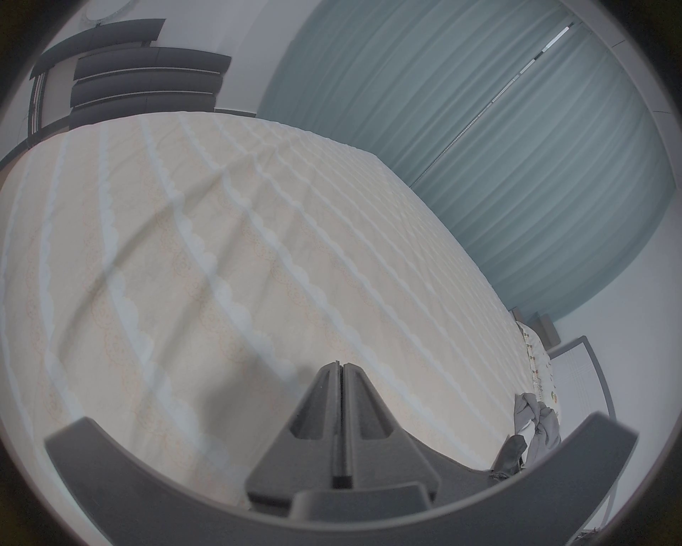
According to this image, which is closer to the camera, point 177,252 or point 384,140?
point 177,252

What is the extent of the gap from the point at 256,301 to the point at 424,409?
23.0cm

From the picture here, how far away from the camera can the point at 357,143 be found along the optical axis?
4.049 feet

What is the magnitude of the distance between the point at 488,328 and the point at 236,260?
2.201 feet

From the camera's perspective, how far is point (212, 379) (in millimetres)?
101

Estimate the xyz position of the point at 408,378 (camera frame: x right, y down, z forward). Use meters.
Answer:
(0.083, 0.128, 0.199)

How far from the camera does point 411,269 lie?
35.4cm

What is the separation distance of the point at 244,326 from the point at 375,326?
0.482 feet

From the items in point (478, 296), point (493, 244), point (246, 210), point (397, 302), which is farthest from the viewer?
point (493, 244)

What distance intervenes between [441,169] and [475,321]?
1.079 m

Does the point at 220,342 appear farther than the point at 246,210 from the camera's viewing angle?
No

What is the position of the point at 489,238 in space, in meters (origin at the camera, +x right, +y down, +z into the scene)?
(1.070, -0.250, 1.086)

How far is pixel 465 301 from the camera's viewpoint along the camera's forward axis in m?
0.455

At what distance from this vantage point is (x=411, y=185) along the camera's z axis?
1.203 metres

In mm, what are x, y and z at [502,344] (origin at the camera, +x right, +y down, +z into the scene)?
(578, 253, 498)

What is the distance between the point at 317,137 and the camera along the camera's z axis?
0.568 meters

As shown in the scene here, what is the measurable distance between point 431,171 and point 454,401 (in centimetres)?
131.8

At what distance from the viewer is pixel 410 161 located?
1.115 m

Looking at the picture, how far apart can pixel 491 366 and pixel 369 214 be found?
0.482 metres

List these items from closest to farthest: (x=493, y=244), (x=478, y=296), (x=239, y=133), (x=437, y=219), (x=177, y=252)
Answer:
1. (x=177, y=252)
2. (x=239, y=133)
3. (x=478, y=296)
4. (x=437, y=219)
5. (x=493, y=244)

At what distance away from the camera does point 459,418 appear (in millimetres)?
201

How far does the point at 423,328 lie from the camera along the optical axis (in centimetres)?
27.1
